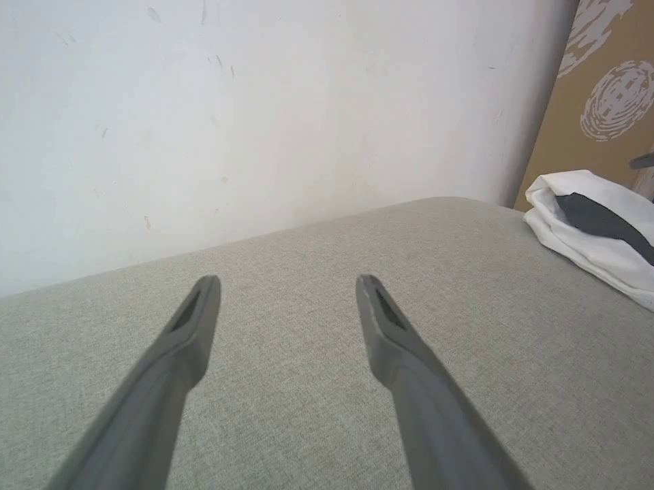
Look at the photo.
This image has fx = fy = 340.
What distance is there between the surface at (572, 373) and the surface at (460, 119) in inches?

27.3 inches.

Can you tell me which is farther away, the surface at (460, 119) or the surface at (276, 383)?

The surface at (460, 119).

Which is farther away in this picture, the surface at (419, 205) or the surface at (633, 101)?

The surface at (633, 101).

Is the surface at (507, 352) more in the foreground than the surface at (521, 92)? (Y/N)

Y.

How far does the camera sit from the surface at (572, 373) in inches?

9.2 inches.

